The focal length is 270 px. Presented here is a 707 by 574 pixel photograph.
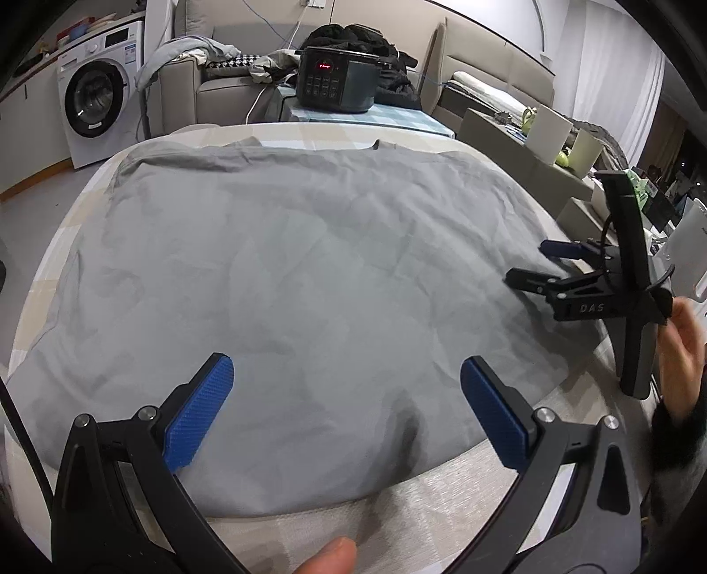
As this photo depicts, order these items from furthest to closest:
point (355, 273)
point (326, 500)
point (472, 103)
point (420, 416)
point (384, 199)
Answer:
1. point (472, 103)
2. point (384, 199)
3. point (355, 273)
4. point (420, 416)
5. point (326, 500)

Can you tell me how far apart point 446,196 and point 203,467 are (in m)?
0.36

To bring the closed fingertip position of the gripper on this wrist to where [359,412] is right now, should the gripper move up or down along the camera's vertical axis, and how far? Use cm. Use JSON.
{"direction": "down", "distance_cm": 3.8}

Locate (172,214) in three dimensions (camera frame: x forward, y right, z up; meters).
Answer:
(0.213, -0.160, 0.060)

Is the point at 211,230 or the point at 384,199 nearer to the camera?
the point at 211,230

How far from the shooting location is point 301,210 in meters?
0.24

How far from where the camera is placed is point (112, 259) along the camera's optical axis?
167 mm

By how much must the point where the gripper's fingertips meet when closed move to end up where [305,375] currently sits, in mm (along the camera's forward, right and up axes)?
(15, -22, -19)

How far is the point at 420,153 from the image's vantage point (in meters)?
0.41

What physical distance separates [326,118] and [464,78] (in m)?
2.12

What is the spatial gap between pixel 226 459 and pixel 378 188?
29.2cm

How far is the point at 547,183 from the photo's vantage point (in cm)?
49.9

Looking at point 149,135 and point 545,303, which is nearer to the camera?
point 545,303

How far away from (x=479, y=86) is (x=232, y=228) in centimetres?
265.5

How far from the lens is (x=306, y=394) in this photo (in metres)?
0.14

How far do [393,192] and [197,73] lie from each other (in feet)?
4.90

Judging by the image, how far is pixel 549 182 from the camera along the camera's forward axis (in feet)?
1.62

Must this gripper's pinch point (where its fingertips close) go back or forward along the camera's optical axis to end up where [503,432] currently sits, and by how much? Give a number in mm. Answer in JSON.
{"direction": "back", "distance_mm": 61}

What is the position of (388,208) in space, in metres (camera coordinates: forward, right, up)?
(0.274, 0.045, 0.073)

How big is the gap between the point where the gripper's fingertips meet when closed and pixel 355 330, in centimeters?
4.1

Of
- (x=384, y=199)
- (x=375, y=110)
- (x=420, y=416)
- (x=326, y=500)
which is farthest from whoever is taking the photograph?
(x=375, y=110)

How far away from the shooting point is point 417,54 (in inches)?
74.04

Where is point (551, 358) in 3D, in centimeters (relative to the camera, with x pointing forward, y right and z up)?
(17.9, 17.8, -6.8)

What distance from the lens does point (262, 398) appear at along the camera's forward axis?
133 millimetres

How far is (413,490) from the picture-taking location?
11.0cm

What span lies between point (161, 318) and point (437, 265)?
0.22 m

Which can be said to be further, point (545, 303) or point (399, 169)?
point (399, 169)
